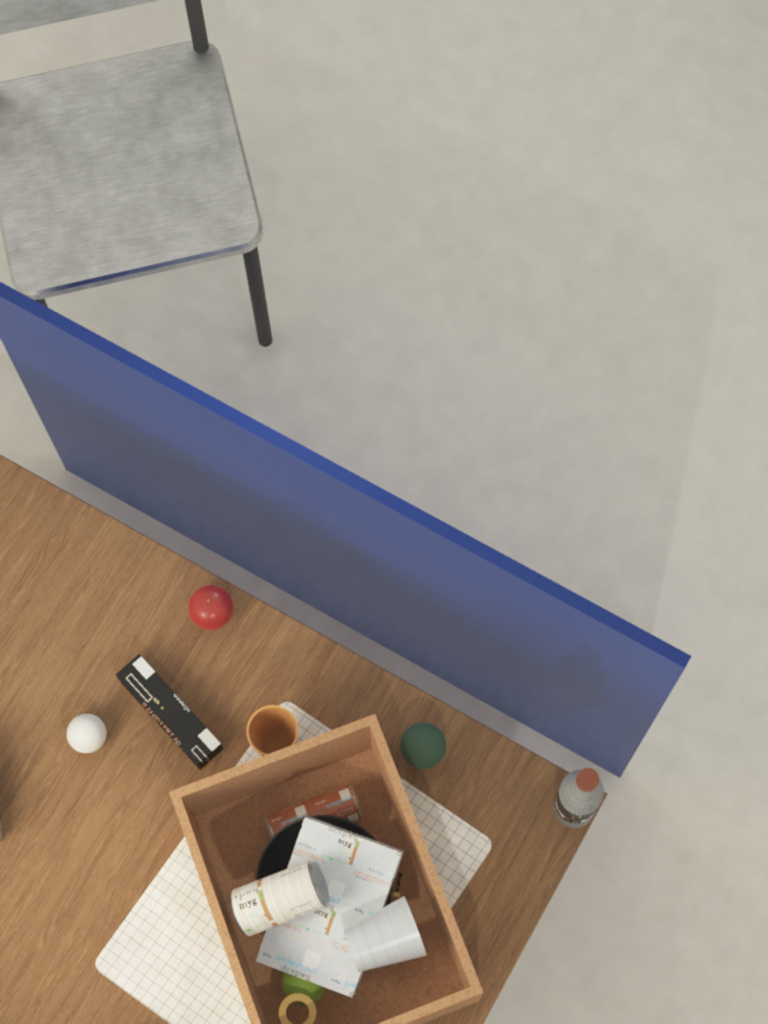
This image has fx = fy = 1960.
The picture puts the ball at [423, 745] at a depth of 9.2 feet.
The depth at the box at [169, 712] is 9.3 feet.
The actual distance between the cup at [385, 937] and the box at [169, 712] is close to 1.6 feet.
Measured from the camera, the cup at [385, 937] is 8.5 feet away.
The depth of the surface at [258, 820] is 9.3 feet.
